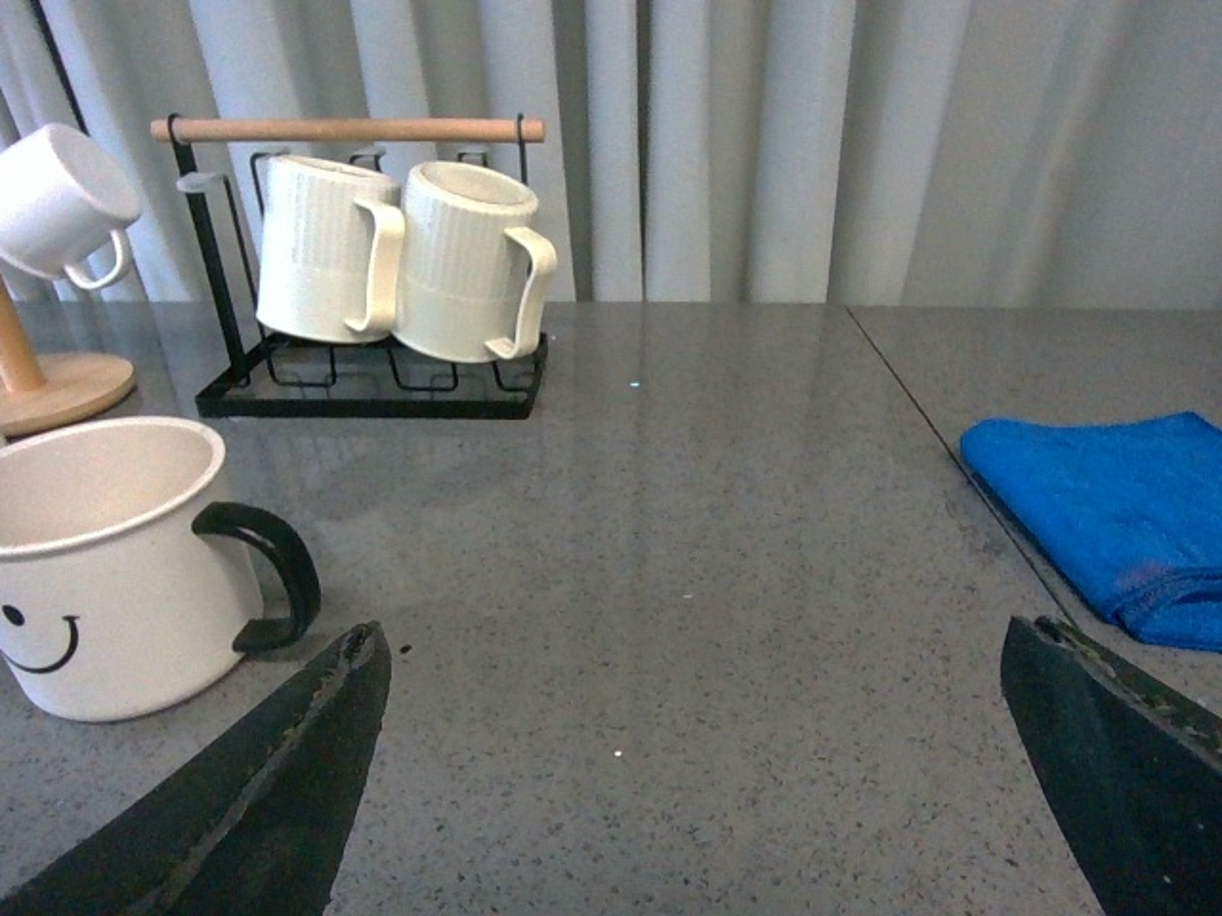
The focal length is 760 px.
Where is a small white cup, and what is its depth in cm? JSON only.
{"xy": [333, 220], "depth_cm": 43.1}
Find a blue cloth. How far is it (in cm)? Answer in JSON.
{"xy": [1117, 500], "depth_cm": 39.1}
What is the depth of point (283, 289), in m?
0.45
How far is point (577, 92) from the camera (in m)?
0.67
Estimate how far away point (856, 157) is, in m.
0.70
